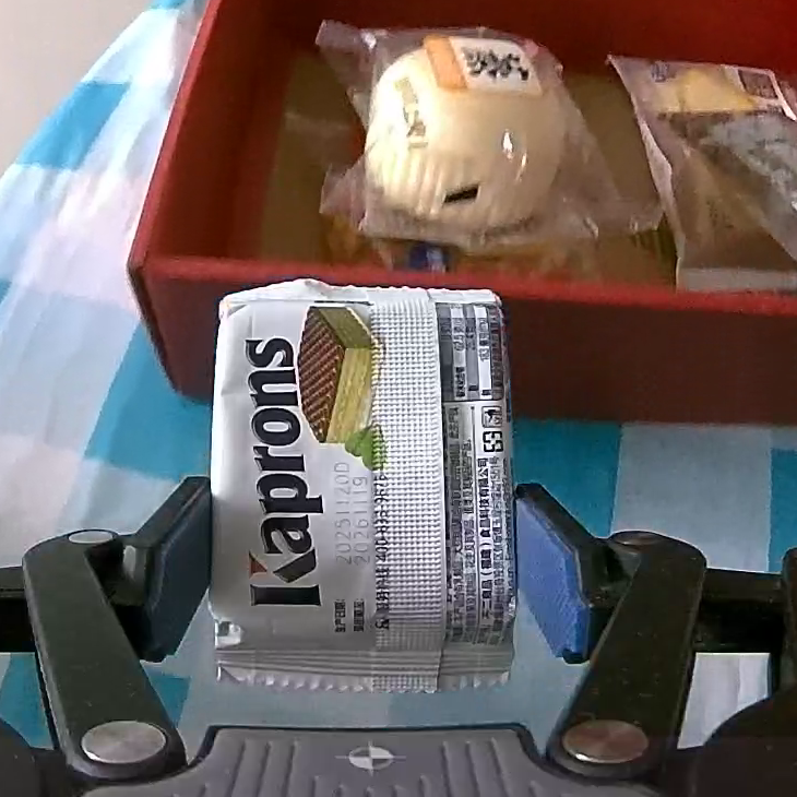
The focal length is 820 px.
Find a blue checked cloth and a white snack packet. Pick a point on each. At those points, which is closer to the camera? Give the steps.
Blue checked cloth: at (16, 415), depth ≈ 25.0 cm
White snack packet: at (361, 411), depth ≈ 14.6 cm
Compare the depths: 14.6 < 25.0
Closer: white snack packet
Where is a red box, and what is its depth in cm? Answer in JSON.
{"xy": [622, 351], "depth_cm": 21.6}
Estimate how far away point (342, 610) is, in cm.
13.5
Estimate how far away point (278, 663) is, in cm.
13.6
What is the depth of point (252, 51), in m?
0.305
